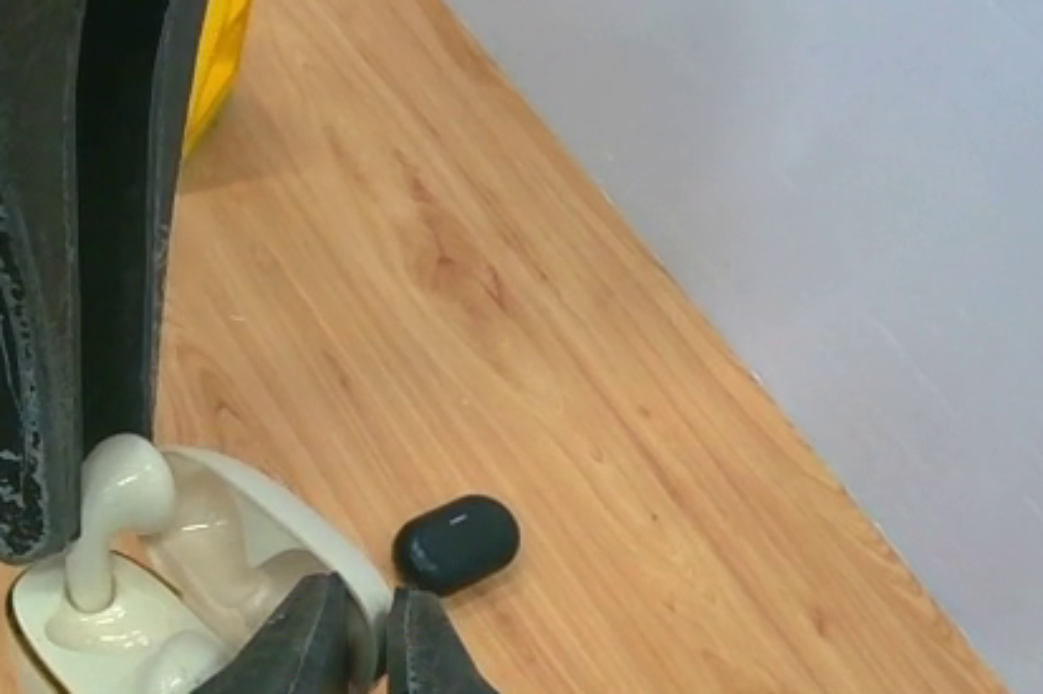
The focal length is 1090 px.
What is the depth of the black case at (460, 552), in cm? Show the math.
True size ≈ 3.9 cm
Opposite edges: (439, 506), (474, 584)
Size in pixels = √((474 − 439)² + (584 − 506)²) = 85 px
Distance from the camera = focal length × true size ÷ size in pixels = 1090 × 3.9 ÷ 85 = 50.0 cm
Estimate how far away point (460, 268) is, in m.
0.630
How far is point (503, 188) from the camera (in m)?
0.686
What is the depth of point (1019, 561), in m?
0.574
